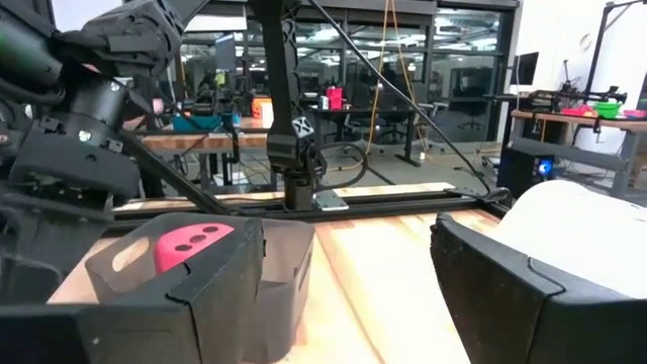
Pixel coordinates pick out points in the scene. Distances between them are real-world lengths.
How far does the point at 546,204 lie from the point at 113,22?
462mm

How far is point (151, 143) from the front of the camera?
4.722ft

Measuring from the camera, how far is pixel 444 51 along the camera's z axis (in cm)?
462.3

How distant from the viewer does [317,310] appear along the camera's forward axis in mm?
356

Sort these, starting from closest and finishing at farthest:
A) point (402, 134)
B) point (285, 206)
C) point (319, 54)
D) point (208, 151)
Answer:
point (285, 206) → point (208, 151) → point (319, 54) → point (402, 134)

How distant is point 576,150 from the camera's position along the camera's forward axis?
2789mm

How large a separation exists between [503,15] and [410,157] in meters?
2.444

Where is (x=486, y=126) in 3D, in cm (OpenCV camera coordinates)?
(251.2, -78.0, 498.8)

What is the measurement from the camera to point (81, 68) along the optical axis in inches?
10.70

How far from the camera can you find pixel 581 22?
3.597 m

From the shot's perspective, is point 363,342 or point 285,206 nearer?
point 363,342

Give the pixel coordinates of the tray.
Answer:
(273, 273)

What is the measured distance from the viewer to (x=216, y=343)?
69 millimetres

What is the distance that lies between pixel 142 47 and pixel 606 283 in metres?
0.458

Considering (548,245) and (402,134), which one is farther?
(402,134)

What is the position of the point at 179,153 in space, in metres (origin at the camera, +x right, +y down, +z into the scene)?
(-0.642, -0.112, 1.477)

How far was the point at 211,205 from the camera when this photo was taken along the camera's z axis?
0.539 m

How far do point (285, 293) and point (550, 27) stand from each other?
5.007 meters
